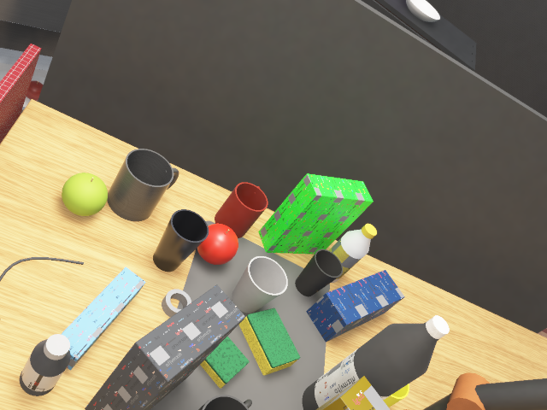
estimated depth of the bottle at (381, 361): 85.2 cm
range to the box at (101, 313): 86.1 cm
the bottle at (381, 361) to the box at (101, 313) straight line: 43.3 cm
estimated 3D distance, the surface at (168, 137) to the surface at (436, 192): 67.3 cm
